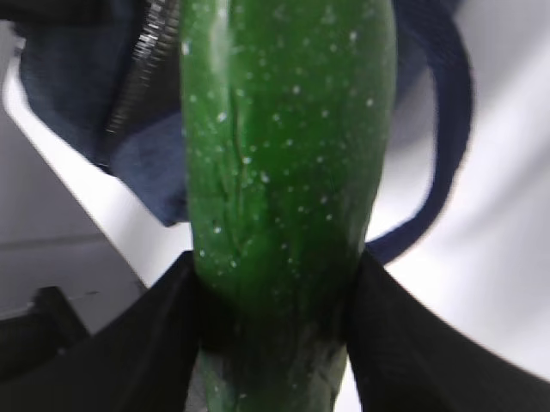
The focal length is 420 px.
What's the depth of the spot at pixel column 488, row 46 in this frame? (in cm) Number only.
27.1
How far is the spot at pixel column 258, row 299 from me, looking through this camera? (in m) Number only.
0.090
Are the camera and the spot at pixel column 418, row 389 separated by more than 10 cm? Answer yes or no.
no
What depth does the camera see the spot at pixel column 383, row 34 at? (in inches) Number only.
2.9
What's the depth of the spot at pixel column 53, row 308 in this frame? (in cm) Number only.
51.0
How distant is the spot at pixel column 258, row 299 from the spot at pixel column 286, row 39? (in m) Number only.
0.053
